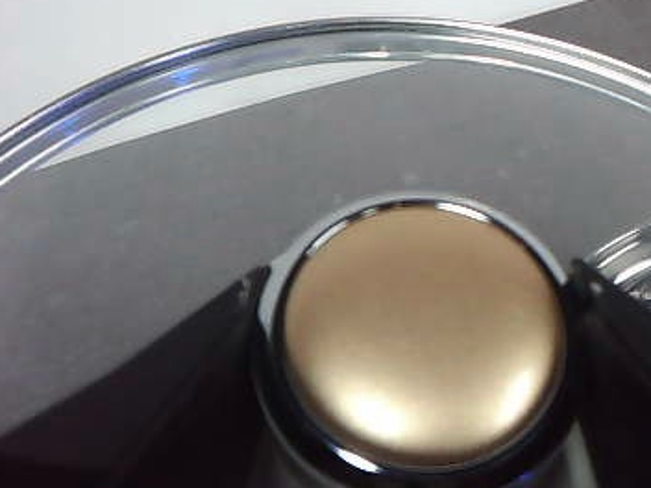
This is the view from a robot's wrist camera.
Please tell me the depth of the lid at pixel (x=418, y=174) as seen from the camera. I need it in inches.
Answer: 29.0 inches
Please give distance of the round knob at pixel (x=424, y=331) from the lid at pixel (x=418, y=174). I need it in inches.
Answer: 24.9 inches
To pick up the round knob, how wide is it across, in inches?
Answer: 1.4 inches
what depth is the round knob at
I need it in inches.
Answer: 4.1 inches
